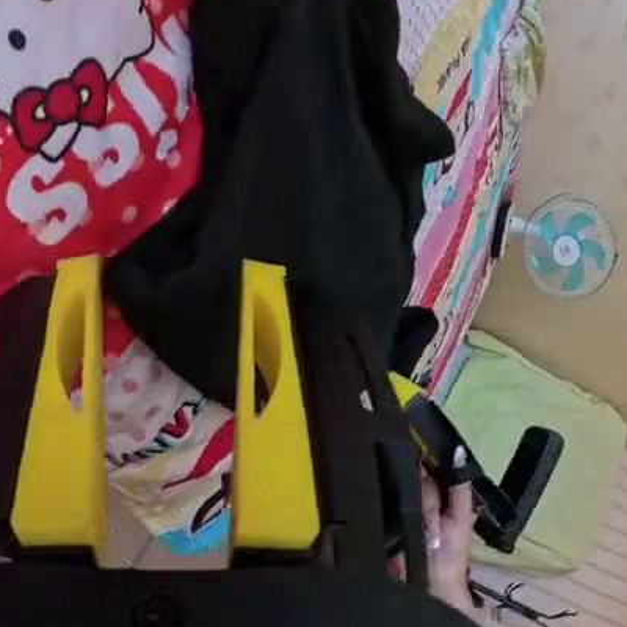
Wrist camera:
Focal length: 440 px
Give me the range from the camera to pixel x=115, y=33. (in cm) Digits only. 13.3
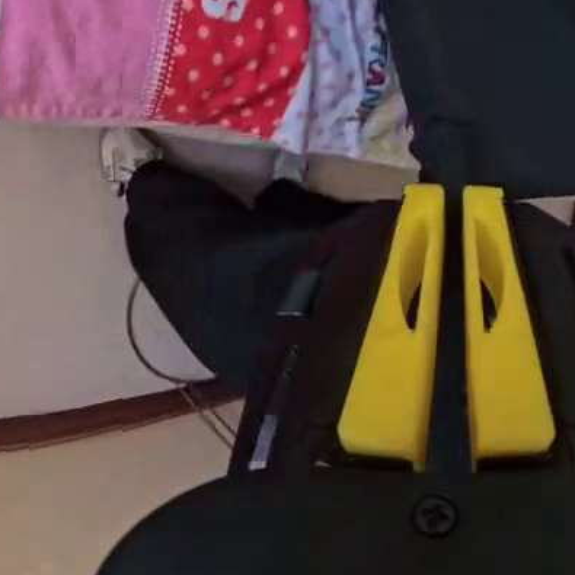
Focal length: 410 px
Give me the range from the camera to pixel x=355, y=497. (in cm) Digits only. 5.8
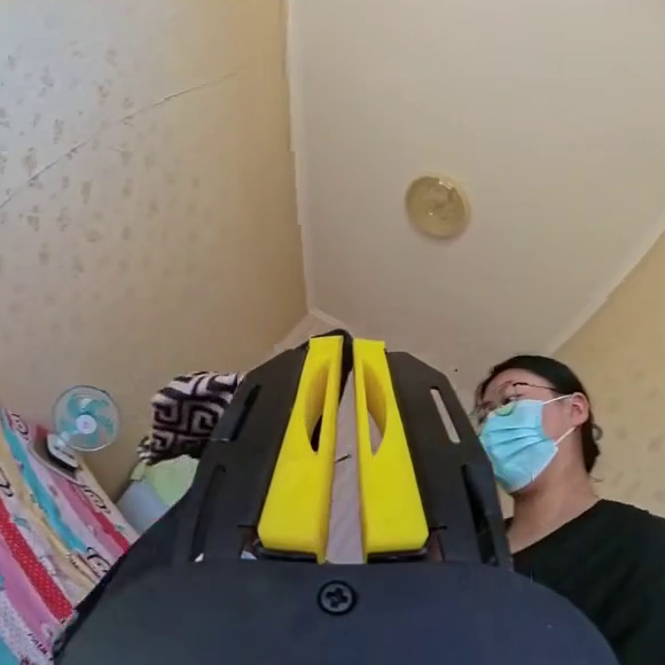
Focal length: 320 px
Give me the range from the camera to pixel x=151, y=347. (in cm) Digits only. 186.8
